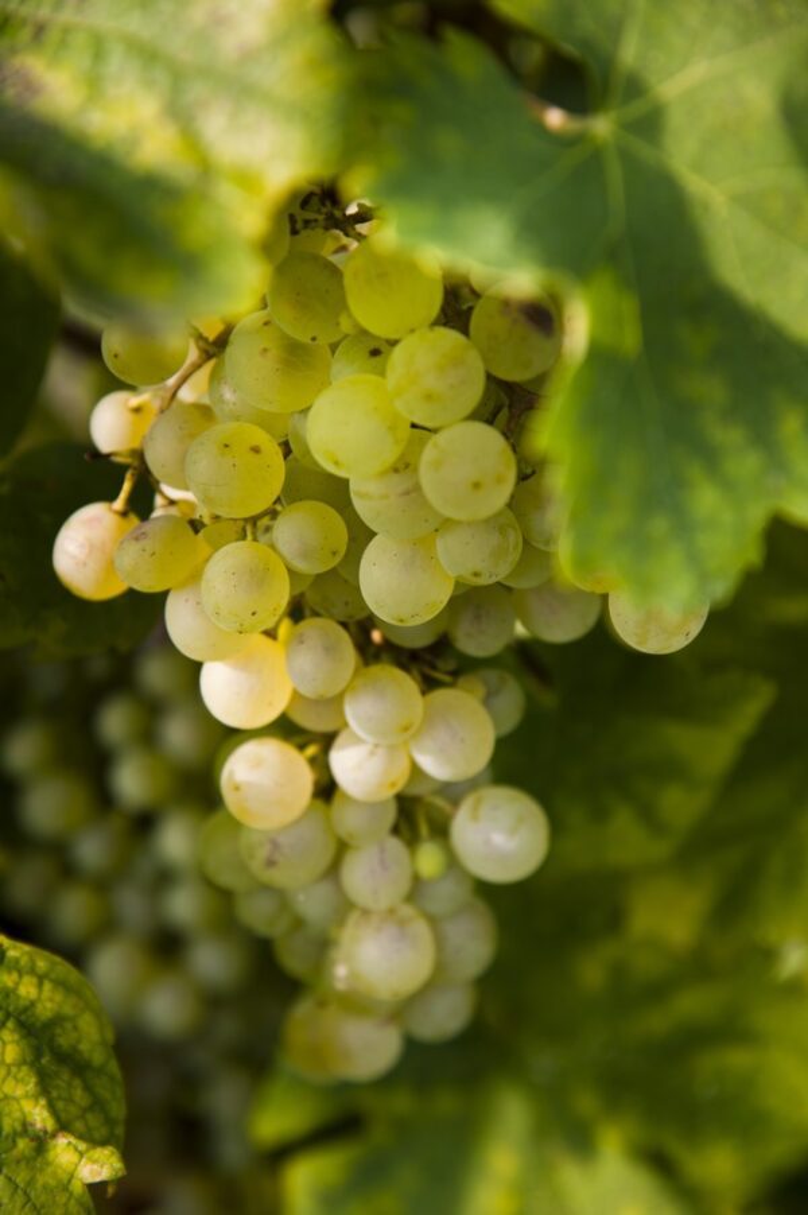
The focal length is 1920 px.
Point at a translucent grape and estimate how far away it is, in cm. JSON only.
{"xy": [274, 365], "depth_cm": 28.3}
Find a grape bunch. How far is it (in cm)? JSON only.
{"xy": [350, 606], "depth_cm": 30.6}
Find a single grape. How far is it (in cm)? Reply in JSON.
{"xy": [92, 551], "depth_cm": 30.6}
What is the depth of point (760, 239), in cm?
26.4
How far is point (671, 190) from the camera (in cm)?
26.4
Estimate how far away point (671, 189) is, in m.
0.264
